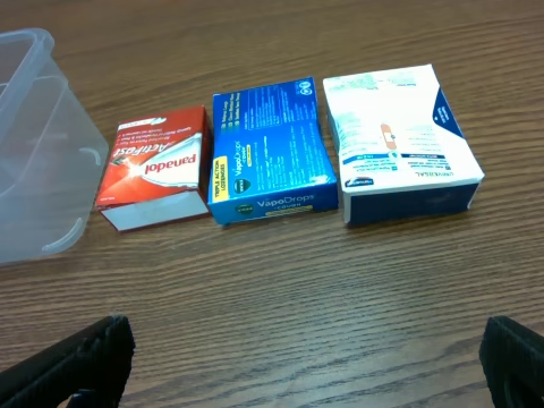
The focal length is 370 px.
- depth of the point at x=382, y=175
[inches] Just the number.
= 8.1
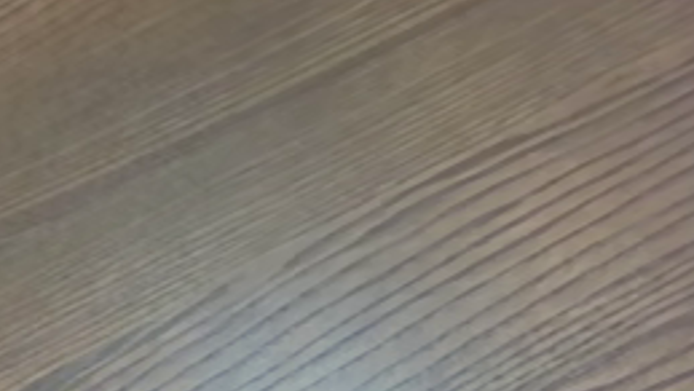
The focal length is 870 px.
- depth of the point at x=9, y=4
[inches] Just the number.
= 20.5
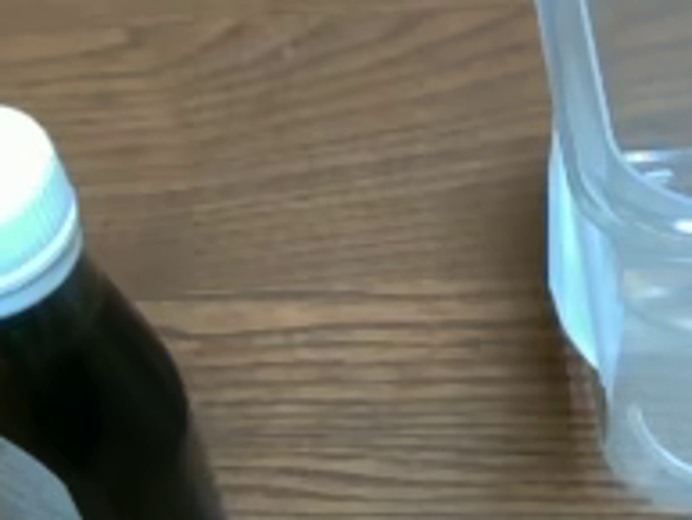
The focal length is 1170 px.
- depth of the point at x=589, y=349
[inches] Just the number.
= 8.3
